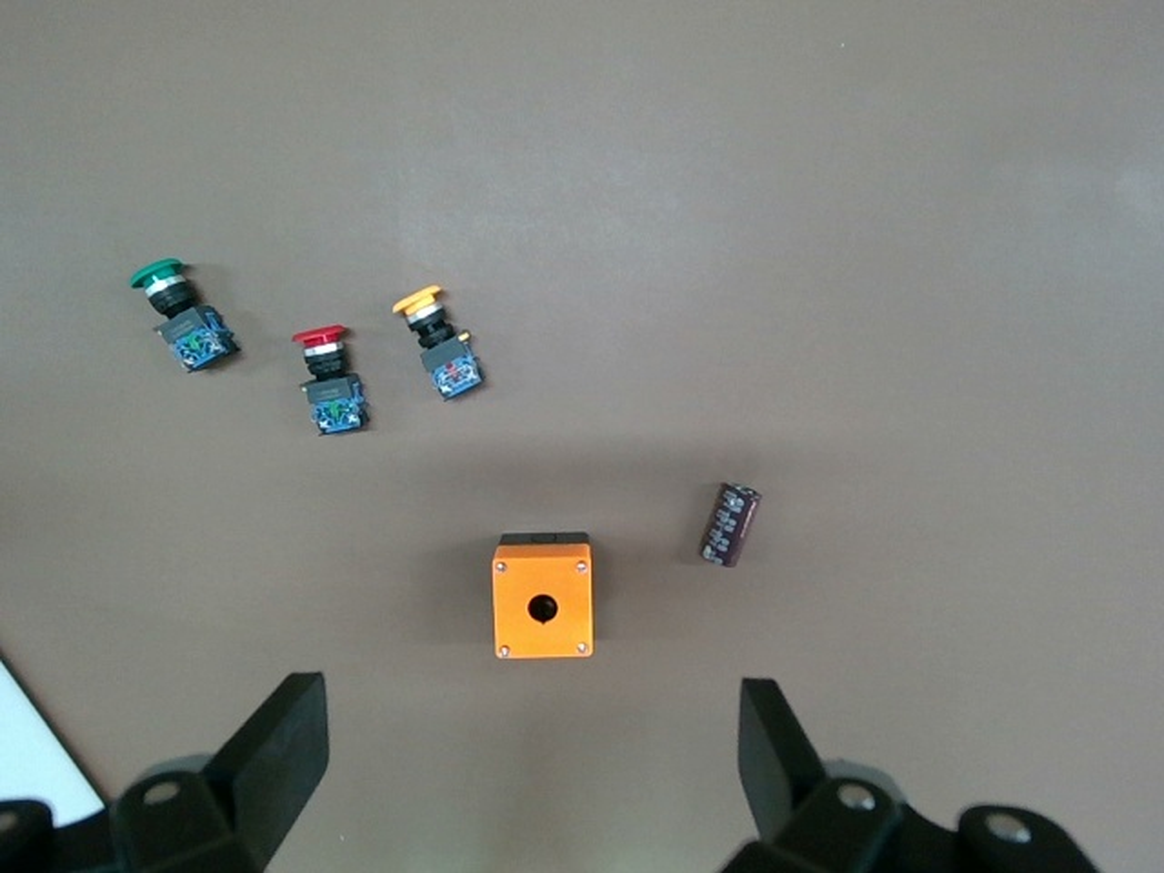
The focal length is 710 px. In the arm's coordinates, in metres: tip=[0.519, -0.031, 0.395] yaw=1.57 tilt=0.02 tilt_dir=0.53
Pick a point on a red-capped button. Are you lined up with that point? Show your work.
Red-capped button: pixel (313, 337)
Where the gripper would land: (561, 446)
Error right in the picture ≈ -0.179 m
Error up in the picture ≈ 0.088 m
Picture right, in the arm's axes = (cos(yaw), sin(yaw)) = (cos(1.57), sin(1.57)) = (0.001, 1.000)
Picture up, in the arm's axes = (-sin(yaw), cos(yaw)) = (-1.000, 0.001)
Move = error right * picture right + error up * picture up = -0.179 * (0.001, 1.000) + 0.088 * (-1.000, 0.001) = (-0.088, -0.179) m
New position = tip + move = (0.519, -0.031) + (-0.088, -0.179) = (0.431, -0.210) m
Length of the move = sqrt((-0.088)^2 + (-0.179)^2) = 0.199 m
Lined up (within 0.02 m)? 0.199 >= 0.02, so no
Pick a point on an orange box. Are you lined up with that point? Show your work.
Orange box: pixel (542, 595)
Where the gripper would land: (561, 446)
Error right in the picture ≈ -0.015 m
Error up in the picture ≈ -0.103 m
Picture right, in the arm's axes = (cos(yaw), sin(yaw)) = (cos(1.57), sin(1.57)) = (0.001, 1.000)
Picture up, in the arm's axes = (-sin(yaw), cos(yaw)) = (-1.000, 0.001)
Move = error right * picture right + error up * picture up = -0.015 * (0.001, 1.000) + (-0.103) * (-1.000, 0.001) = (0.103, -0.015) m
New position = tip + move = (0.519, -0.031) + (0.103, -0.015) = (0.622, -0.046) m
Length of the move = sqrt(0.103^2 + (-0.015)^2) = 0.104 m
Lined up (within 0.02 m)? 0.104 >= 0.02, so no
